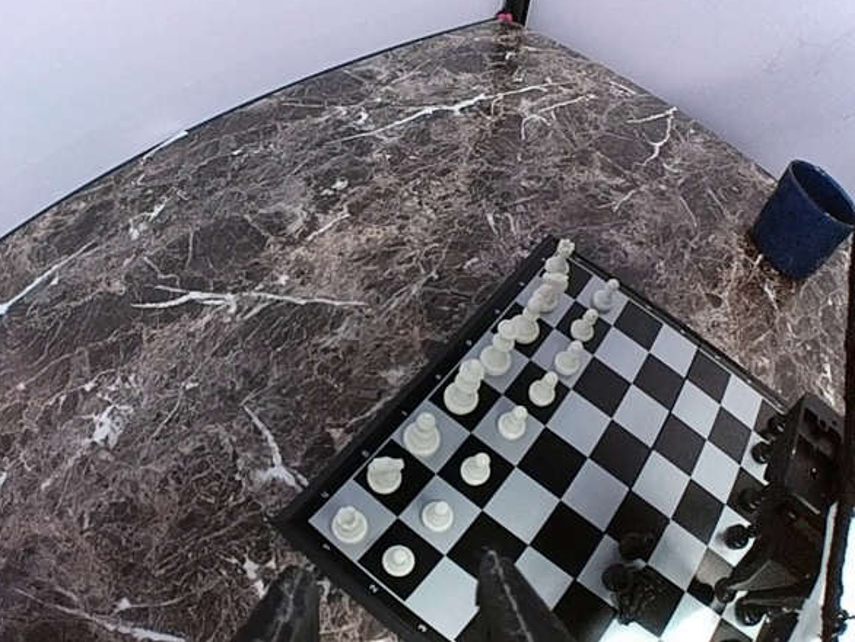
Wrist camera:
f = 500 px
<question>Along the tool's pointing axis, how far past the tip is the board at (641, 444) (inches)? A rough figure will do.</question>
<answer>The board at (641, 444): 6 in.</answer>
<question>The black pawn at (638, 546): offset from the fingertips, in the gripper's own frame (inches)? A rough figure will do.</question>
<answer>Go 5 in to the right, 5 in down and 4 in forward.</answer>
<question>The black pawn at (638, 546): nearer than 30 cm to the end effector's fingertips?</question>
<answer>yes</answer>
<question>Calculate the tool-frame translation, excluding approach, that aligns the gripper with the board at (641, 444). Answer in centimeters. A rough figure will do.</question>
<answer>To center the board at (641, 444) on the tool axis, the gripper moves 15 cm to the right and 9 cm down.</answer>
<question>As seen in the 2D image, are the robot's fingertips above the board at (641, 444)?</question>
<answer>No.</answer>
